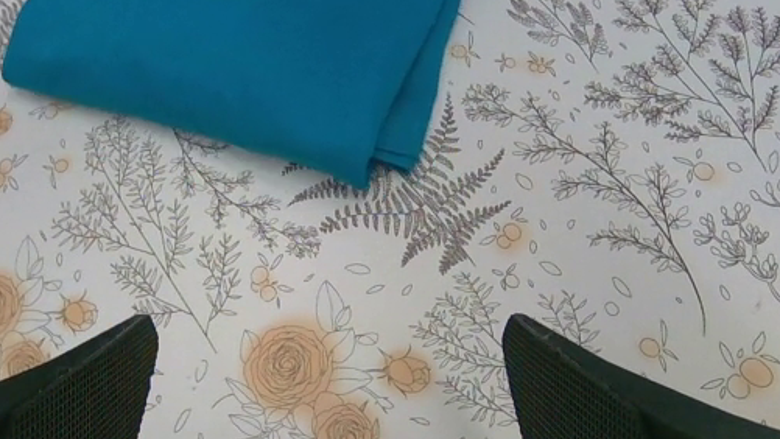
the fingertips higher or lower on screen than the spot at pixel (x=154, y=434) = higher
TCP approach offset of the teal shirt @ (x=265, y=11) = 8.2 in
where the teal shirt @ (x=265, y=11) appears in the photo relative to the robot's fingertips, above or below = above
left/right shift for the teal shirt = 1.3 in to the left
